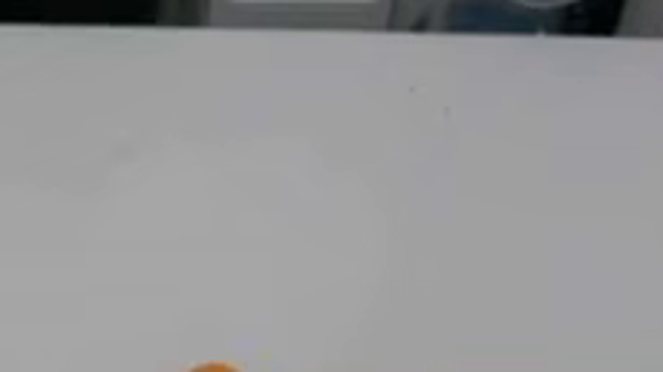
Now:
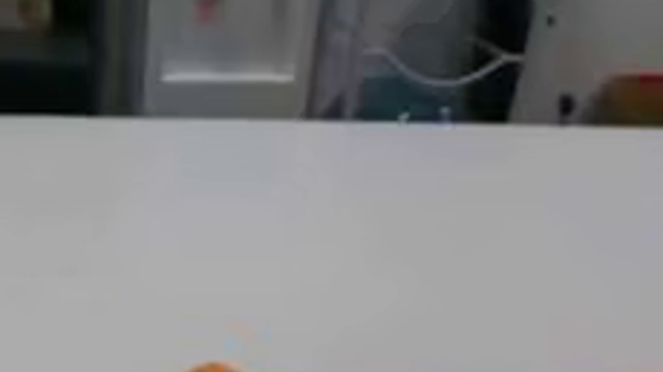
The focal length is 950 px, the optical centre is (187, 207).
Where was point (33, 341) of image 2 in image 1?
[75, 347]
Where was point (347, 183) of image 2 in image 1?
[498, 116]
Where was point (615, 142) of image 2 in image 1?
out of view
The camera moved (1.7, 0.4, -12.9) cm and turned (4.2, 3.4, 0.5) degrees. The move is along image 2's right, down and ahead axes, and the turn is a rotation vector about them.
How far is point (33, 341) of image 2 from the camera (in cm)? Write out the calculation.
Same point in image 1: (75, 347)
Lens distortion: small
Without the rotation = (75, 347) rotated by (-4.2, -3.4, -0.5) degrees = (17, 422)
Shift in y = 422 − 341 = 81 px
Pixels from centre = 422 − 207 = 215 px
Depth = (focal length × move down − pixels from centre × move ahead) ÷ shift = (950 × 0.4 − 215 × (-12.9)) ÷ 81 = (380 − (-2773.5)) ÷ 81 = 3153.5 ÷ 81 = 38.9 cm
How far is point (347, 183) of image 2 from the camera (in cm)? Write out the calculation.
Same point in image 1: (498, 116)
Lens distortion: small
Without the rotation = (498, 116) rotated by (-4.2, -3.4, -0.5) degrees = (435, 184)
Shift in x = 435 − 347 = 88 px
Pixels from centre = 435 − 187 = 248 px
Depth = (focal length × move right − pixels from centre × move ahead) ÷ shift = (950 × 1.7 − 248 × (-12.9)) ÷ 88 = (1615 − (-3199.2)) ÷ 88 = 4814.2 ÷ 88 = 54.7 cm
